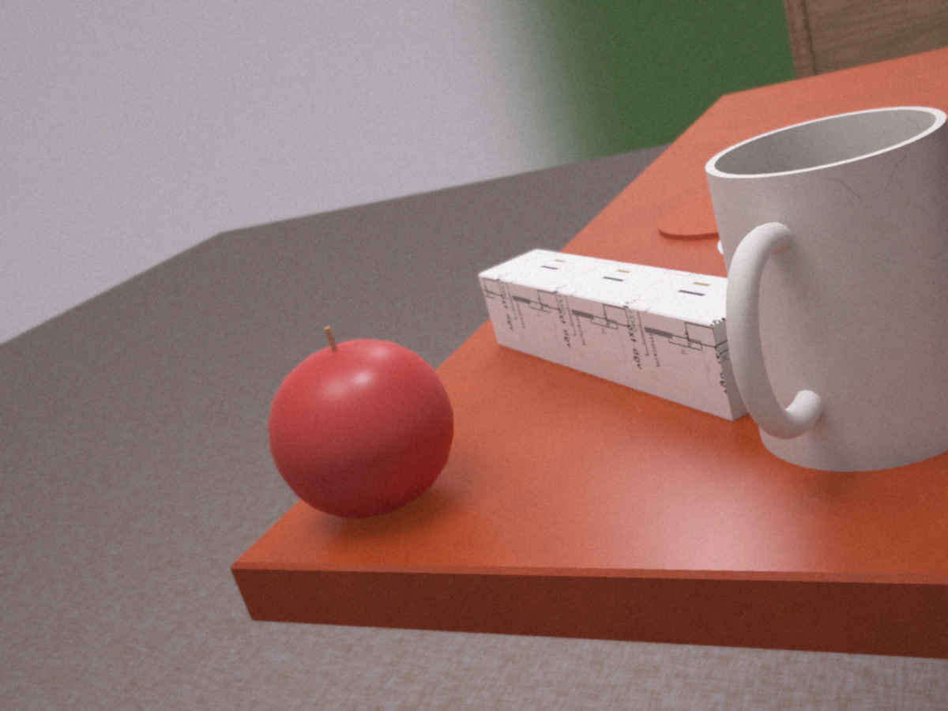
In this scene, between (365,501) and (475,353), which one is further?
(475,353)

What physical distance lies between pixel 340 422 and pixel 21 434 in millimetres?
3452

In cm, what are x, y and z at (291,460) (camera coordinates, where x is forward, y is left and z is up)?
(39.1, 7.1, -4.1)

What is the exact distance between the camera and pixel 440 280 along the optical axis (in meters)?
3.831

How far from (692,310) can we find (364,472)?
14.8cm

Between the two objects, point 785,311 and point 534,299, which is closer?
point 785,311

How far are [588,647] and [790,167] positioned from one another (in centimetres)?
125.9

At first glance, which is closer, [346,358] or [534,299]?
[346,358]

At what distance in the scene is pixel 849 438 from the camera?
0.344m

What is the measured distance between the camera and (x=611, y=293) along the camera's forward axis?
1.523 ft

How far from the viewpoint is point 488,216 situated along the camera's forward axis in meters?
4.674

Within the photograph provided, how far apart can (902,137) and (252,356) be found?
334.5 centimetres

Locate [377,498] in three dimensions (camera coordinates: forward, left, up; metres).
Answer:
(0.392, 0.038, -0.055)

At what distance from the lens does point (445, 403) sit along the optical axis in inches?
16.01

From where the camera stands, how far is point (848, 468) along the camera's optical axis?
0.349m

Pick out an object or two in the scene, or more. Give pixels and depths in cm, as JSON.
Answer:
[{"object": "box", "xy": [619, 325], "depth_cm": 45.3}]

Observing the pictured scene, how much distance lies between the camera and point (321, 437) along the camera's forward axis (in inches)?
15.03

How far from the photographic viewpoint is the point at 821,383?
0.341 m
